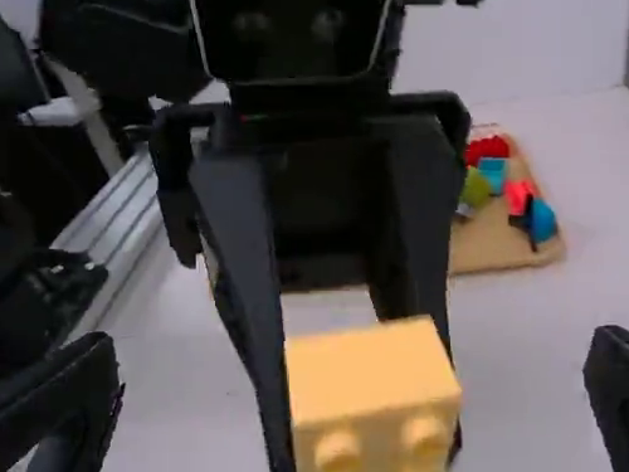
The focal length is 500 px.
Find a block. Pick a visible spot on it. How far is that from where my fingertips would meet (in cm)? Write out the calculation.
Where the fingertips would meet: pixel (354, 356), depth ~ 9.5 cm
Block: pixel (374, 384), depth ~ 9.1 cm
Forward = object depth - fingertip depth = 9.1 - 9.5 = -0.4 cm
Right of the fingertips ~ 0.4 cm
Down from the fingertips ~ 0.4 cm
Distance = sqrt(forward**2 + right**2 + down**2) = sqrt((-0.4)**2 + 0.4**2 + 0.4**2) = 0.7 cm
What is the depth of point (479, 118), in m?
0.767
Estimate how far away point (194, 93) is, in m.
0.224
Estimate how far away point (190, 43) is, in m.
0.209
